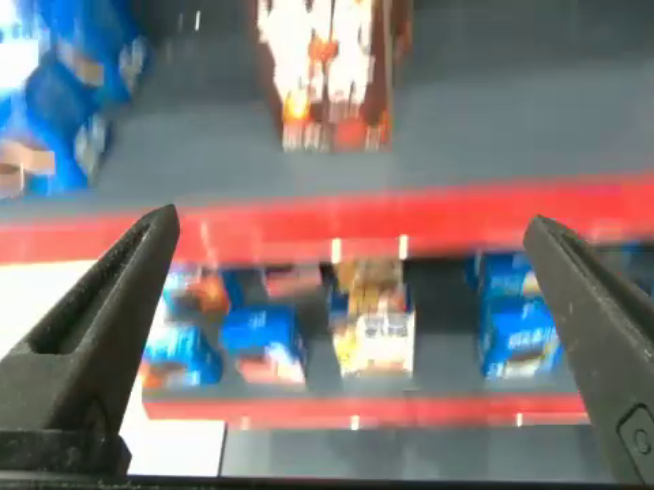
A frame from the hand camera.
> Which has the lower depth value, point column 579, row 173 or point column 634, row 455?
point column 634, row 455
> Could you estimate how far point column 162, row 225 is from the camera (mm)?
112 millimetres
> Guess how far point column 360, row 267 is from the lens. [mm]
694 millimetres
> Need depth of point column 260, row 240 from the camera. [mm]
341 millimetres
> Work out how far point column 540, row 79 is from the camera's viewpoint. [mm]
386 millimetres
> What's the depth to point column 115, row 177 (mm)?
382 millimetres
